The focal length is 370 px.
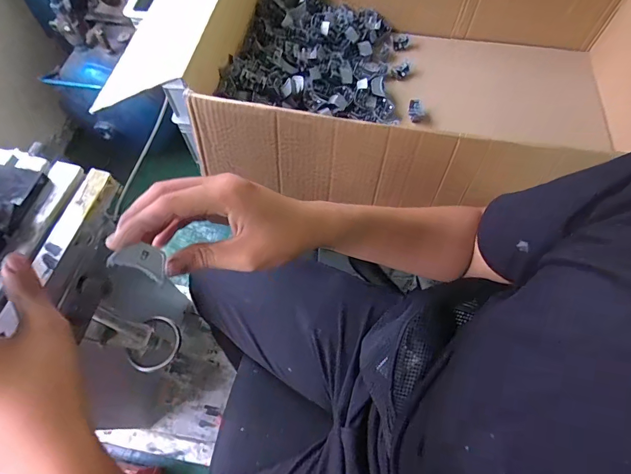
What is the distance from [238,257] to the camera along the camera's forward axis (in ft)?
0.934

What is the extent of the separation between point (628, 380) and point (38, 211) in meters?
0.430

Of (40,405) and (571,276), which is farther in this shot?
(571,276)

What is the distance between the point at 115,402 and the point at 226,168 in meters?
0.689

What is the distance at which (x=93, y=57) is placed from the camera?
3.488 feet

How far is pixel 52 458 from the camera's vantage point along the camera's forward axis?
0.673ft

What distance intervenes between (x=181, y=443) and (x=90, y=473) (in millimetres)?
820

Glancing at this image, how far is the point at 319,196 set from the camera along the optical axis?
21.54 inches

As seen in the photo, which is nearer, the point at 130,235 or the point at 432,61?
the point at 130,235

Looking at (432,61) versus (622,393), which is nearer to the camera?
(622,393)

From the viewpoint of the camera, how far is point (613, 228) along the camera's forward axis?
0.788ft

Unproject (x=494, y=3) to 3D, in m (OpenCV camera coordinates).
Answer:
(0.346, -0.451, 0.716)

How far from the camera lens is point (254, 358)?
1.985 ft

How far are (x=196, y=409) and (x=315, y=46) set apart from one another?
88.0 cm

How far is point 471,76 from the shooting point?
829mm

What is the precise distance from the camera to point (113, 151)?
1521 mm

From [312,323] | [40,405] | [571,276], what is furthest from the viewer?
[312,323]

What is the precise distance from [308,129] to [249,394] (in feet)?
1.373

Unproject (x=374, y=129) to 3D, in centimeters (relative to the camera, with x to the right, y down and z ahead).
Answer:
(7.1, -13.0, 44.6)

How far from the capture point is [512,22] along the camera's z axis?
0.758 meters

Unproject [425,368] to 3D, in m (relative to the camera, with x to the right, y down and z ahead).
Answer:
(0.117, 0.139, 0.393)

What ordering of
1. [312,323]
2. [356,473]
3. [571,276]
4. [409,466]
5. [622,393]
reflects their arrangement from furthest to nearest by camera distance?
[312,323] > [356,473] > [409,466] > [571,276] > [622,393]

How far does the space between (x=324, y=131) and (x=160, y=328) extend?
1.508 ft
